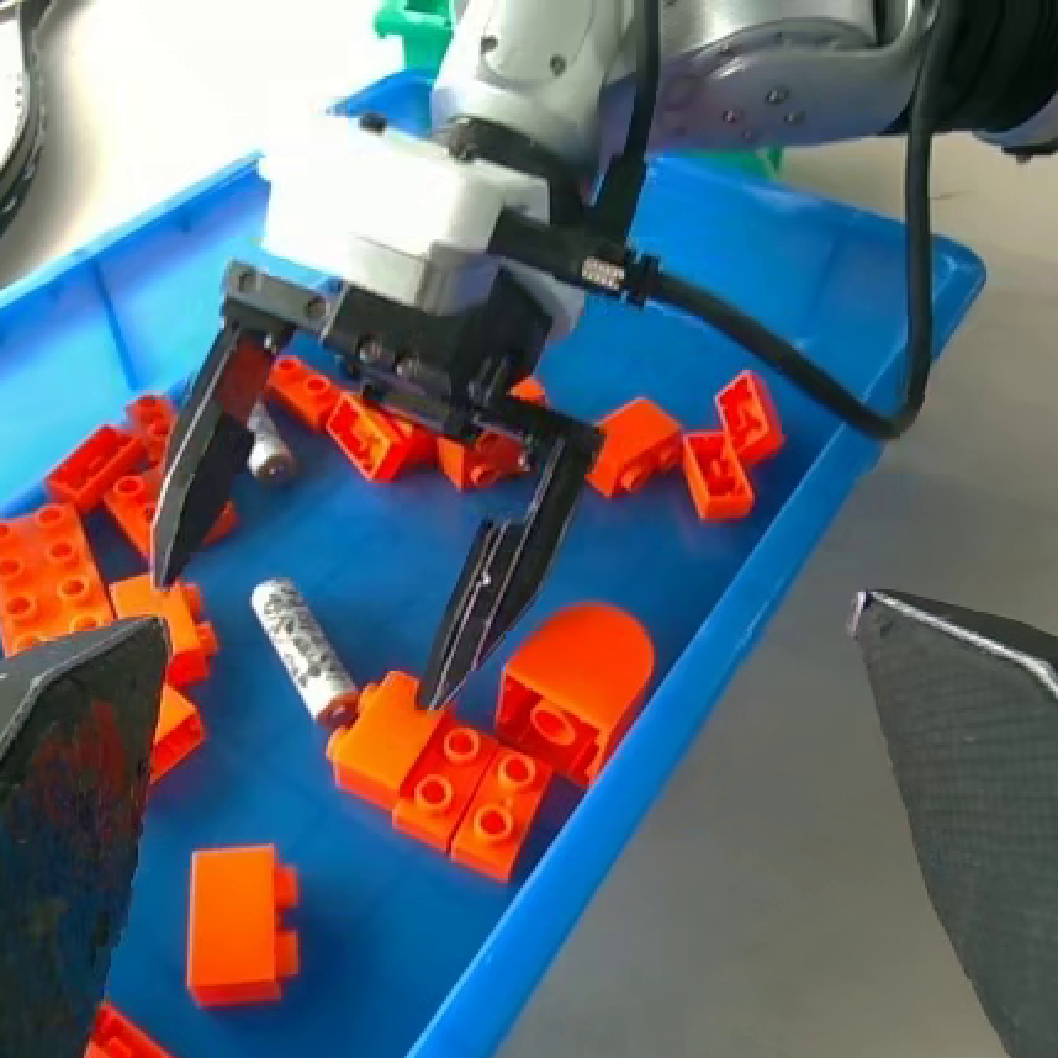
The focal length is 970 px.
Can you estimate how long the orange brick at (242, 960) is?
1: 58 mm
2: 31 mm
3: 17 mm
2
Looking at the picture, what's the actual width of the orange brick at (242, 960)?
18 mm.
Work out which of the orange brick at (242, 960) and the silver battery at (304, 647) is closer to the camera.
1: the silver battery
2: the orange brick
2
